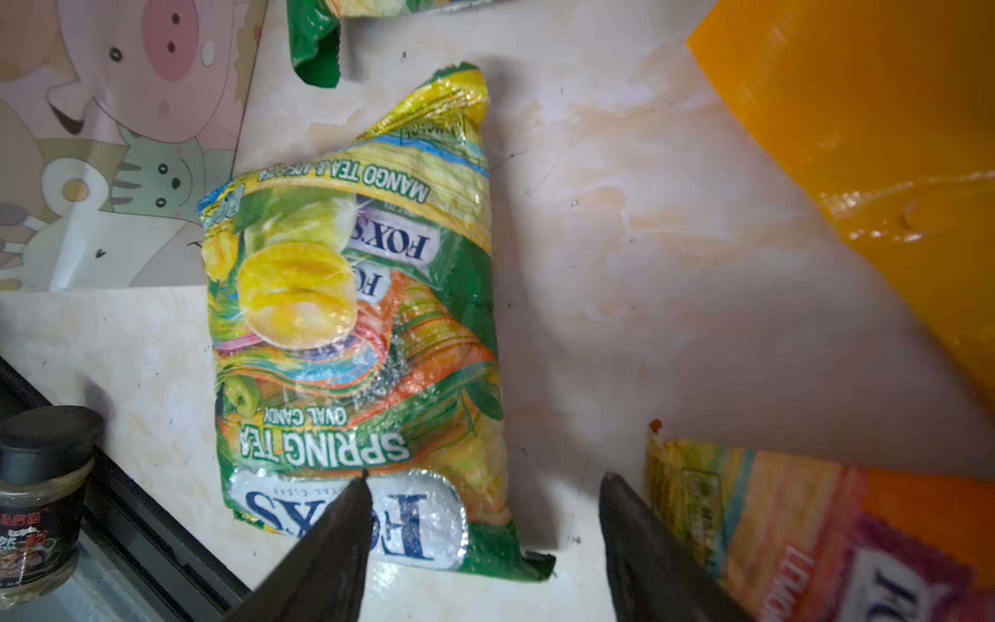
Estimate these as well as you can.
I'm trying to figure out where the green packet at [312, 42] is compared to the tips of the gripper fingers. Can you give me x, y, z in centimetres? The axes follow the camera: x right, y up, z backward.
[-5.4, 12.7, -1.9]
